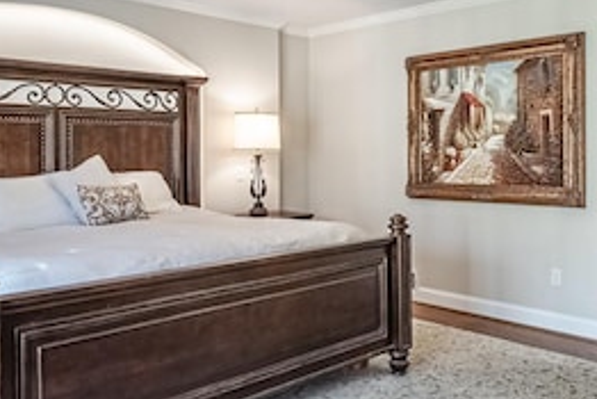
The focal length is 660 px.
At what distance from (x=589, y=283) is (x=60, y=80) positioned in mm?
3916

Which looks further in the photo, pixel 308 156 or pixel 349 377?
pixel 308 156

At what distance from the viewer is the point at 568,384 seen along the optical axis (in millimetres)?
3579

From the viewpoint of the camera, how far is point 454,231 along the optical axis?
5.25 metres

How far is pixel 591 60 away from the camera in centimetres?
429

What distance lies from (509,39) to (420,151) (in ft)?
3.76

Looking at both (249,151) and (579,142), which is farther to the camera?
(249,151)

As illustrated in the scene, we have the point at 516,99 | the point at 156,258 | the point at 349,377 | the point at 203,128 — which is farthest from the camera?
the point at 203,128

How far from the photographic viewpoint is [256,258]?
3.18m

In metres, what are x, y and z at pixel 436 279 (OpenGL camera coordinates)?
(1.15, -0.64, -5.43)

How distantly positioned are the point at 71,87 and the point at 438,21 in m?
2.84

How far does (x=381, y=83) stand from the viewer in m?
5.65

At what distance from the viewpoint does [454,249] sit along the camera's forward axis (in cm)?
527

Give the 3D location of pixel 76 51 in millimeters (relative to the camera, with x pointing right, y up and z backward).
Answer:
(-1589, 1086, -4825)

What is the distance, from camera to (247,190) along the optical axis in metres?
5.86

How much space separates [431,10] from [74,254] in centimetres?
361

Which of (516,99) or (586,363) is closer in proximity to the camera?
(586,363)

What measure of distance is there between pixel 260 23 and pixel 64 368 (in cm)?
400

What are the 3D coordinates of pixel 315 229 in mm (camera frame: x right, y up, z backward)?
(104, -150, -3610)

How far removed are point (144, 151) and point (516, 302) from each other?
3.03m

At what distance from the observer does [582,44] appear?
4.31 meters

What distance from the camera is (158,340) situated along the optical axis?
284 cm

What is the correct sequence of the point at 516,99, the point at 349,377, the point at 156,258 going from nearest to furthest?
the point at 156,258, the point at 349,377, the point at 516,99
